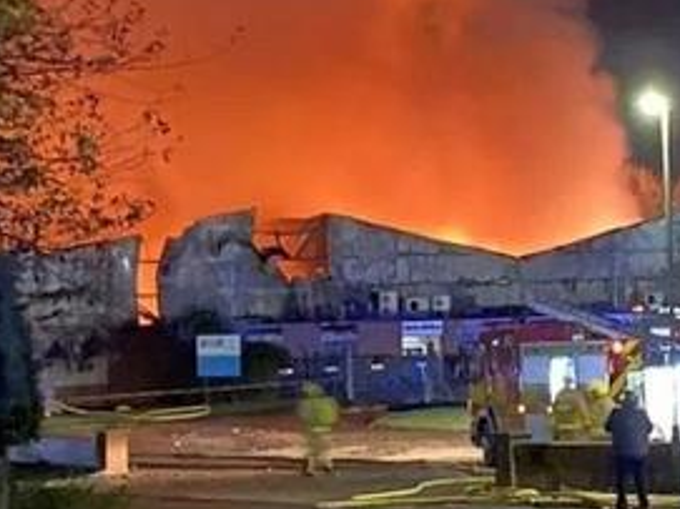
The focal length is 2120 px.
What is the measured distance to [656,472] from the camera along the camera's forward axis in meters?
32.6

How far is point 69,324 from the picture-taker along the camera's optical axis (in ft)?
65.9

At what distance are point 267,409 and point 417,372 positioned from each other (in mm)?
8109

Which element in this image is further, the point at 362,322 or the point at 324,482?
the point at 362,322

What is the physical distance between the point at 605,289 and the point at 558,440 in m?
34.3

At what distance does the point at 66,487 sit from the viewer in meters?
19.1

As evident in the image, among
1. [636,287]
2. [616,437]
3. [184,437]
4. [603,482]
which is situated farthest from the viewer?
[636,287]

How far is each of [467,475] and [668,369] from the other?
18.8 ft

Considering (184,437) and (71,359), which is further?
(184,437)

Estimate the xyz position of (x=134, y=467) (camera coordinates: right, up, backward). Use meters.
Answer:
(-4.26, -4.43, -44.41)

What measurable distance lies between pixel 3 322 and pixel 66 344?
6.86 meters

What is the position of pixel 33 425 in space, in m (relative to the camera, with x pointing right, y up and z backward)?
(-2.22, -1.24, -15.61)

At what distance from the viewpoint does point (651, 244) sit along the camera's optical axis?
232ft

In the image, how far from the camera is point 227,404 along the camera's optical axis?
71758 millimetres

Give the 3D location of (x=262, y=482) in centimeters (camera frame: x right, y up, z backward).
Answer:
(-143, -419, -3910)

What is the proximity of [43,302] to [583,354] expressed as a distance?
93.5 ft

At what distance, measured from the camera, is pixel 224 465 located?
45313 millimetres

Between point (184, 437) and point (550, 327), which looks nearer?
point (550, 327)

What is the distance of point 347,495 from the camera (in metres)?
34.6

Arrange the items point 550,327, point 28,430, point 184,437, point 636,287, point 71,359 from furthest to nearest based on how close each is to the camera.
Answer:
1. point 636,287
2. point 184,437
3. point 550,327
4. point 71,359
5. point 28,430

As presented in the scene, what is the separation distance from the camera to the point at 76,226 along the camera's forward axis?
17.1 metres

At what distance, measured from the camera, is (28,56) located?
1591 centimetres

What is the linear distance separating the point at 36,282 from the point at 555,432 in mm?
23849
